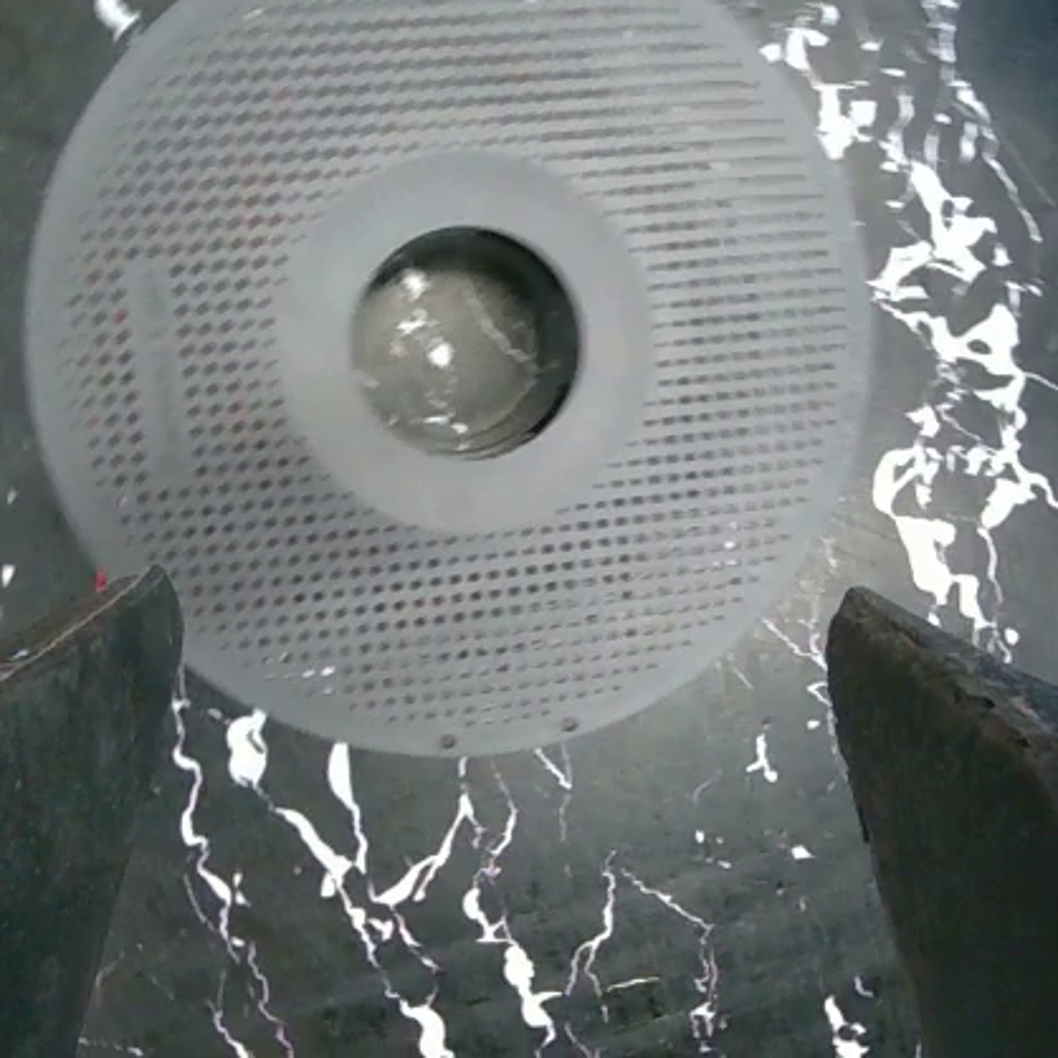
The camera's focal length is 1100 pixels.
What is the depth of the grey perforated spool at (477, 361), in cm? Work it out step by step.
Physical size ≈ 19.7 cm
Edges: (173, 11), (726, 646)
Size in pixels = √((726 - 173)² + (646 - 11)²) = 842 px
Distance from the camera = focal length × physical size / size in pixels = 1100 × 19.7 / 842 = 25.7 cm
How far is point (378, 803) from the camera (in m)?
0.333
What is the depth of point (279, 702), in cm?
25.9
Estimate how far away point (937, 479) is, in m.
0.347
